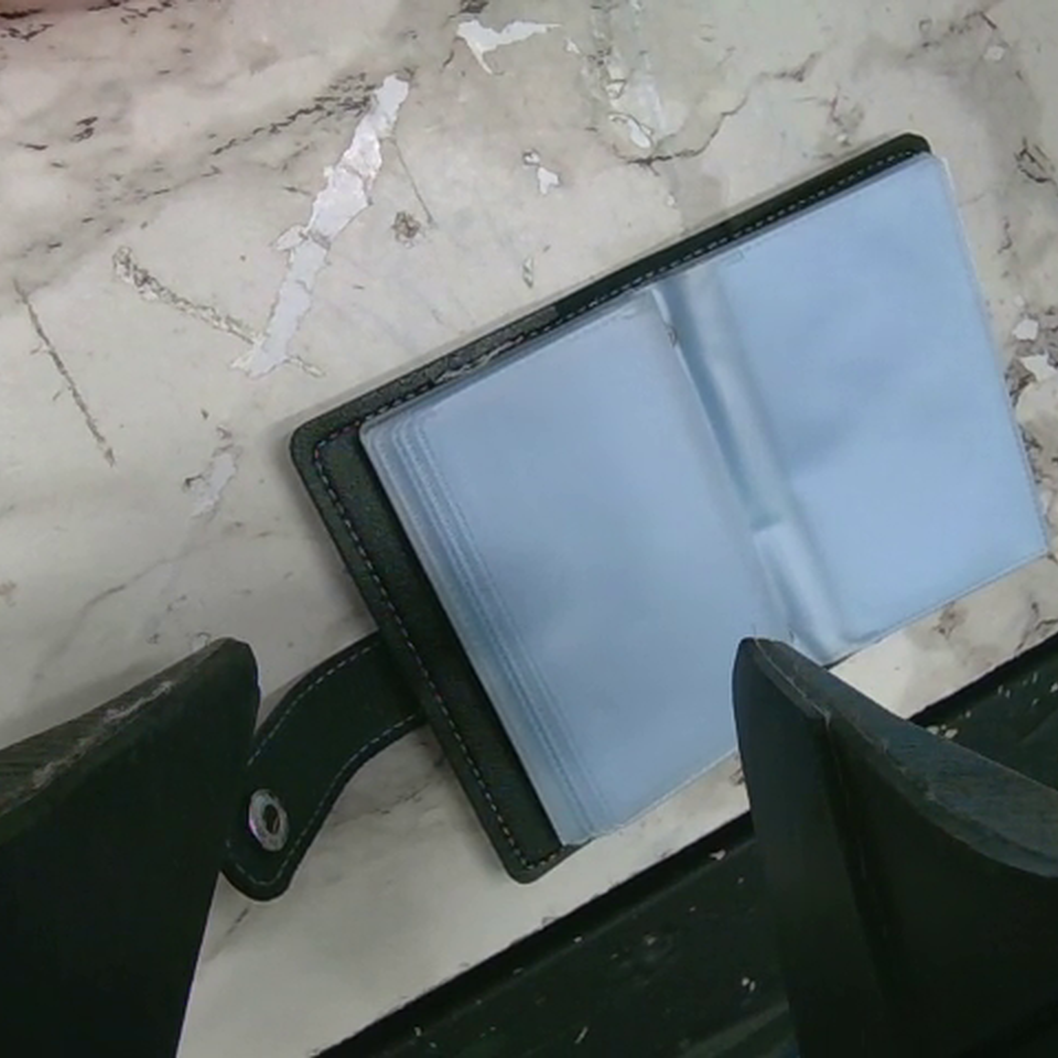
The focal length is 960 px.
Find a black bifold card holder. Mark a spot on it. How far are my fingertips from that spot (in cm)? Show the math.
Where the fingertips would meet: at (498, 661), depth ≈ 14.9 cm
Black bifold card holder: at (708, 463), depth ≈ 19.7 cm
Ahead = object depth - fingertip depth = 19.7 - 14.9 = 4.8 cm
Right of the fingertips ≈ 4.1 cm
Down from the fingertips ≈ -3.4 cm
Straight-line distance = √(ahead² + right² + down²) = √(4.8² + 4.1² + (-3.4)²) = 7.2 cm
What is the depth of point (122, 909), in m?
0.100
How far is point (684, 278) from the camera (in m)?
0.192
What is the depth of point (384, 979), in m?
0.193
